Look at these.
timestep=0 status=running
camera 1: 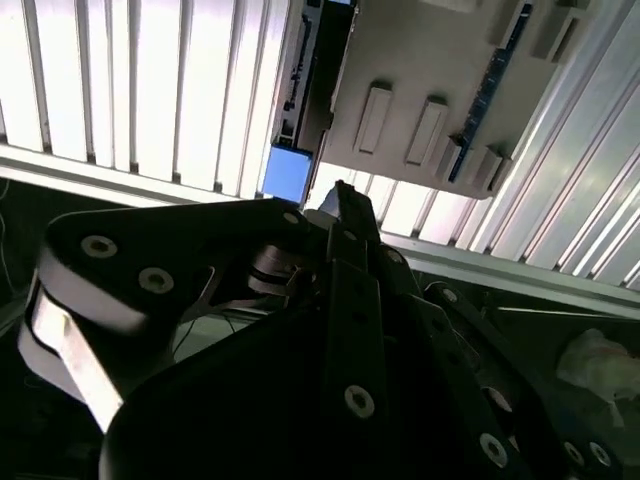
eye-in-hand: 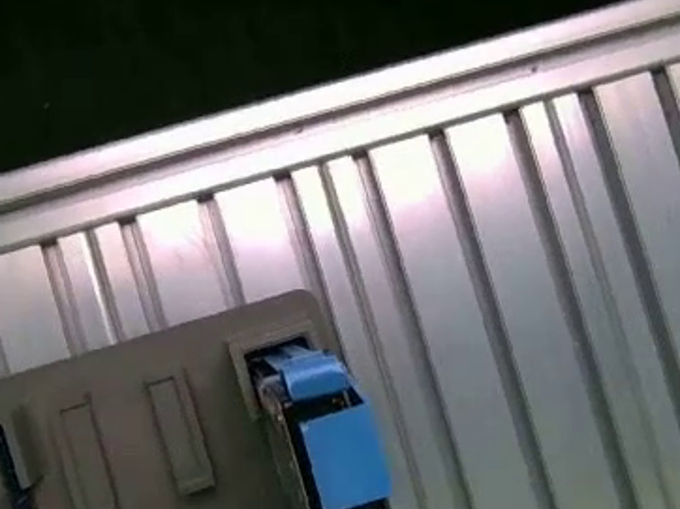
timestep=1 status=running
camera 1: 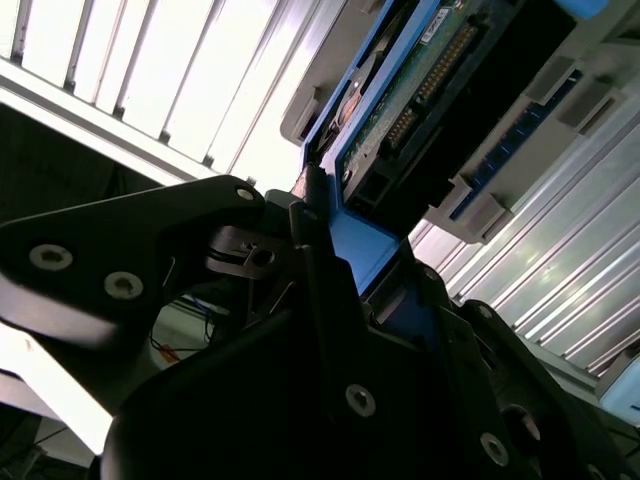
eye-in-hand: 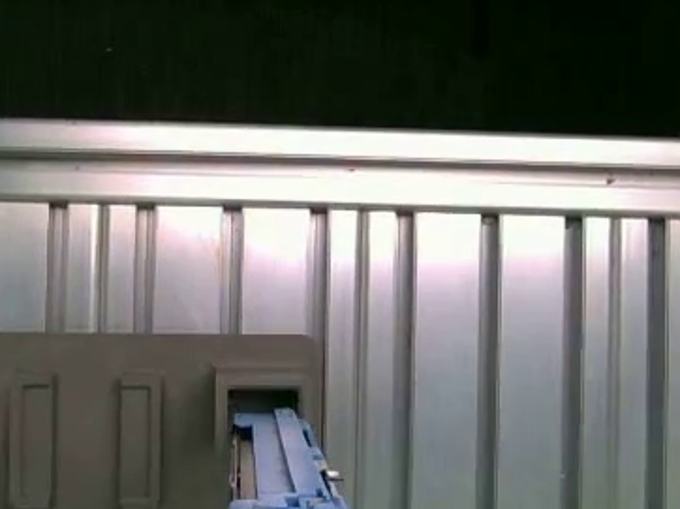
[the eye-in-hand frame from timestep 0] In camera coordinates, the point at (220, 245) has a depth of 36.2 centimetres.
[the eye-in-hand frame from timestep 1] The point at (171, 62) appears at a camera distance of 113.1 centimetres.
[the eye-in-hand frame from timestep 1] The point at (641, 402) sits 36.3 centimetres from the camera.
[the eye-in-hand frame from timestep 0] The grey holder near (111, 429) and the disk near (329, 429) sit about 17.1 centimetres from each other.
